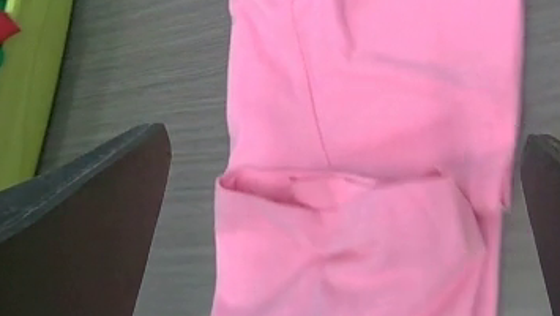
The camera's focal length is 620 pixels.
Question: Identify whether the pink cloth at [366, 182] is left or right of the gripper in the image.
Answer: Relative to the end effector, the pink cloth at [366, 182] falls on the right.

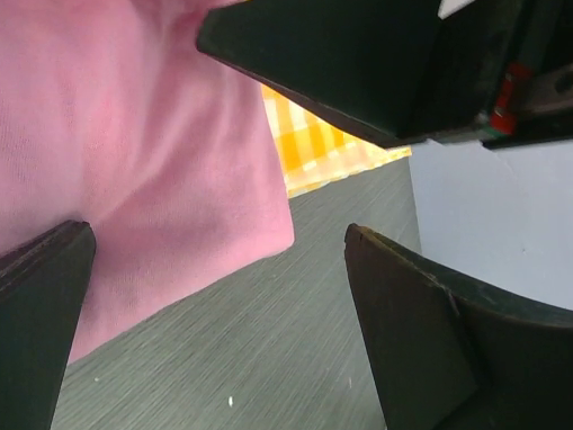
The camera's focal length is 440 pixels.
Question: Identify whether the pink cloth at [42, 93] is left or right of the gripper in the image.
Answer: Relative to the end effector, the pink cloth at [42, 93] falls on the left.

